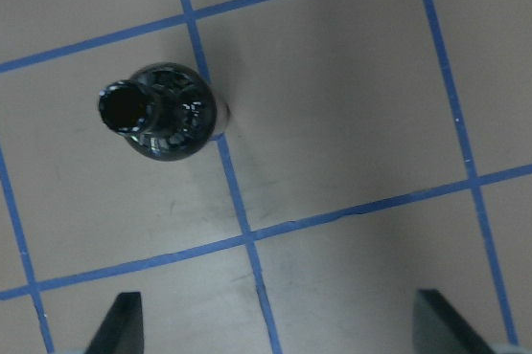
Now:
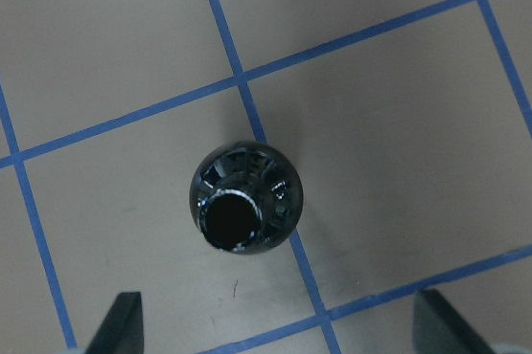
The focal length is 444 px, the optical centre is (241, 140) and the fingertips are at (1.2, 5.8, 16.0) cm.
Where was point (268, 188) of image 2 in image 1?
[182, 103]
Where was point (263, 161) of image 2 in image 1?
[184, 82]
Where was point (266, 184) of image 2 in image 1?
[180, 99]
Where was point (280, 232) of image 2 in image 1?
[194, 141]
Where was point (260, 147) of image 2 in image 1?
[186, 71]
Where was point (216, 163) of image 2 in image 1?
[141, 76]
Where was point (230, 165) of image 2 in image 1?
[153, 80]
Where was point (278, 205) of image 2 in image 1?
[194, 120]
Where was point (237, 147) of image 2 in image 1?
[164, 67]
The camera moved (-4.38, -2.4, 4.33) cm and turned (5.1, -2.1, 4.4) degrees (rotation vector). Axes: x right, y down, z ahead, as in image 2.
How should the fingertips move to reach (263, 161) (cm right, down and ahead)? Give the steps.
Same point in image 1: (184, 82)
Lens distortion: small
Corrected for the turn = (184, 82) rotated by (-5.1, 2.1, -4.4) degrees = (198, 126)
Shift in x = 198 − 263 = -65 px
Pixels from centre = 198 − 241 = -43 px
Depth = (focal length × move right − pixels from centre × move ahead) / shift = (444 × (-4.38) − (-43) × 4.33) / (-65) = (-1944.72 − (-186.19)) / (-65) = -1758.53 / (-65) = 27.1 cm
Right of the camera = (x − centre x) × depth / focal length = (263 − 241) × 27.1 / 444 = 1.3 cm
Down from the camera = (y − centre y) × depth / focal length = (161 − 140) × 27.1 / 444 = 1.3 cm
Offset = (right, down, depth) − fingertips = (1.3, 1.3, 27.1) − (1.2, 5.8, 16.0) = (0.1, -4.5, 11.1) cm
Would the fingertips close on that exact spot? no
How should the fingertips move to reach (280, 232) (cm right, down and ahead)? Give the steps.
Same point in image 1: (194, 141)
Lens distortion: small
Corrected for the turn = (194, 141) rotated by (-5.1, 2.1, -4.4) degrees = (212, 184)
Shift in x = 212 − 280 = -68 px
Pixels from centre = 212 − 241 = -29 px
Depth = (focal length × move right − pixels from centre × move ahead) / shift = (444 × (-4.38) − (-29) × 4.33) / (-68) = (-1944.72 − (-125.57)) / (-68) = -1819.15 / (-68) = 26.8 cm
Right of the camera = (x − centre x) × depth / focal length = (280 − 241) × 26.8 / 444 = 2.4 cm
Down from the camera = (y − centre y) × depth / focal length = (232 − 140) × 26.8 / 444 = 5.6 cm
Offset = (right, down, depth) − fingertips = (2.4, 5.6, 26.8) − (1.2, 5.8, 16.0) = (1.2, -0.2, 10.8) cm
Would the fingertips close on that exact spot? no
